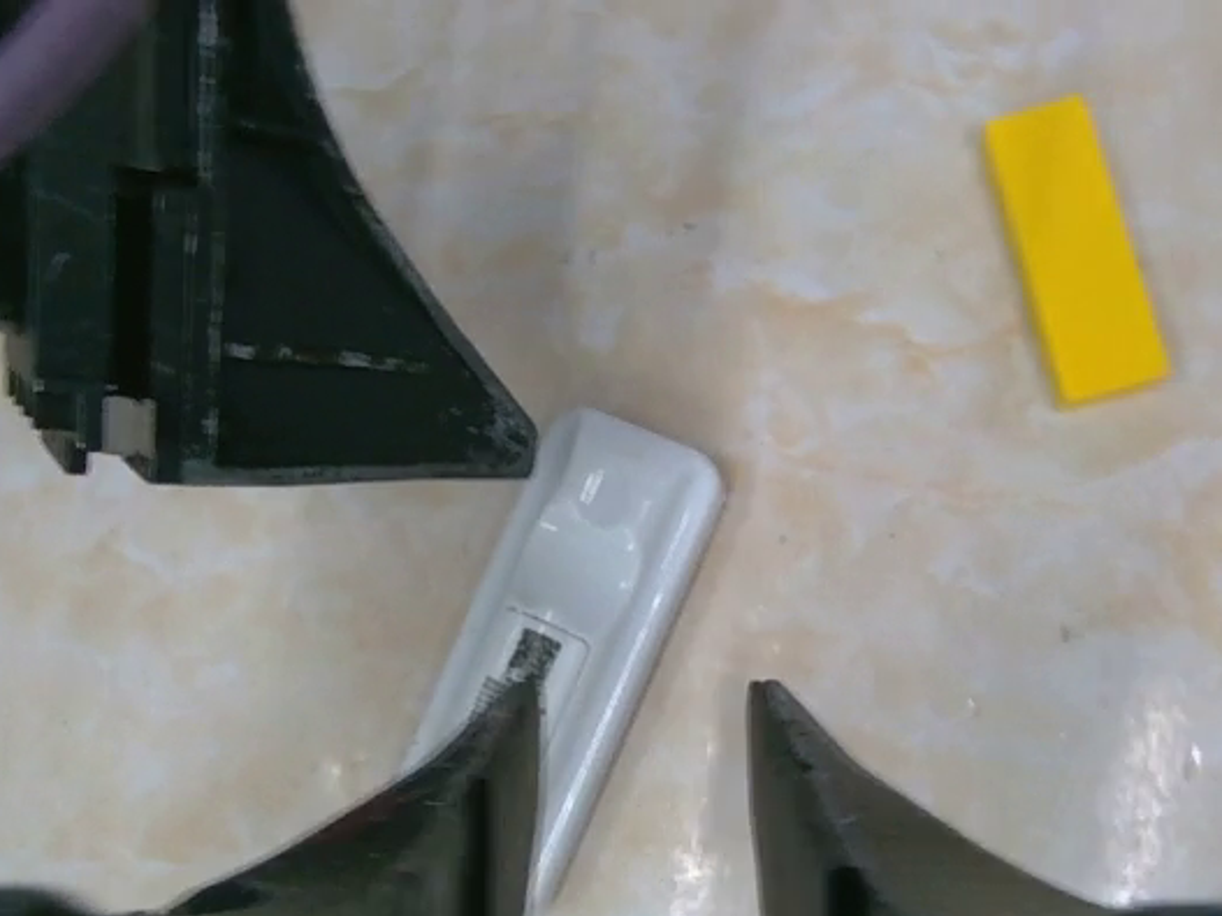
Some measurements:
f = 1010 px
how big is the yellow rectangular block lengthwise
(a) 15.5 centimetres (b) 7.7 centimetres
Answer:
b
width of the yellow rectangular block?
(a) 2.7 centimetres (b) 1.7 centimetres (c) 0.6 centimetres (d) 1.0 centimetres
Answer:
a
